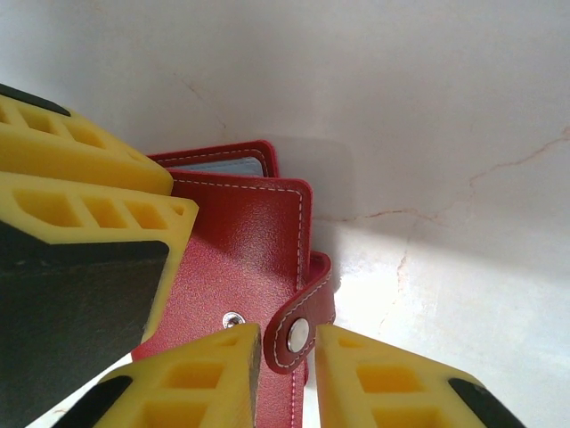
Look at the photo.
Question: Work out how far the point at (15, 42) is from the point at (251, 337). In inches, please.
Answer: 5.8 in

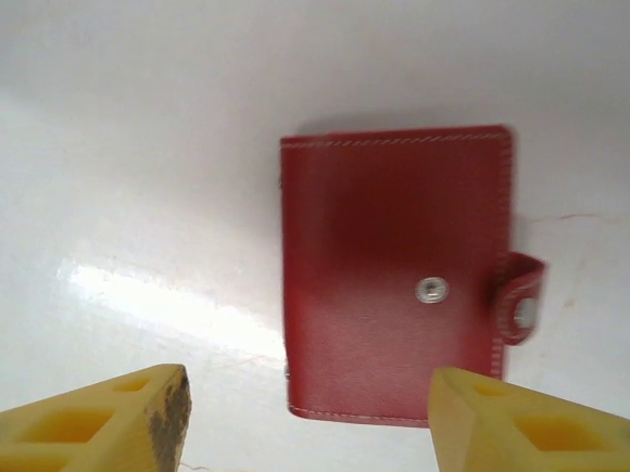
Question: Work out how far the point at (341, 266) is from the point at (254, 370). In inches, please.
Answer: 2.6 in

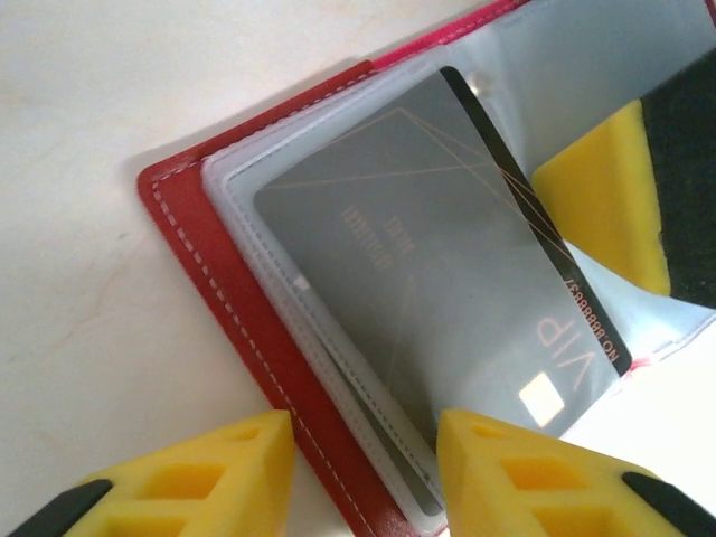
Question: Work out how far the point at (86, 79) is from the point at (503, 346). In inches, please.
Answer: 4.3 in

